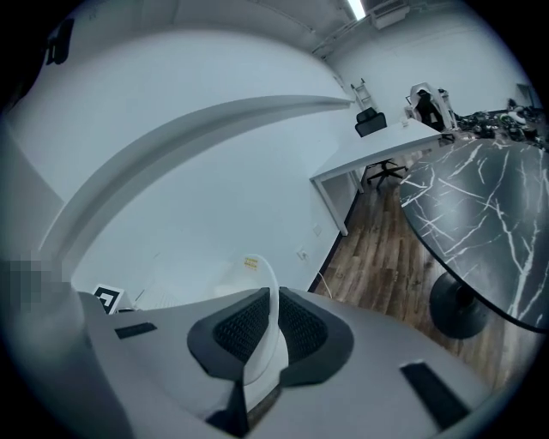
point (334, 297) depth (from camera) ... 85.6 cm
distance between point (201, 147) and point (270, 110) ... 73.4 cm
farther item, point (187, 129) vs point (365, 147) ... Point (365, 147)
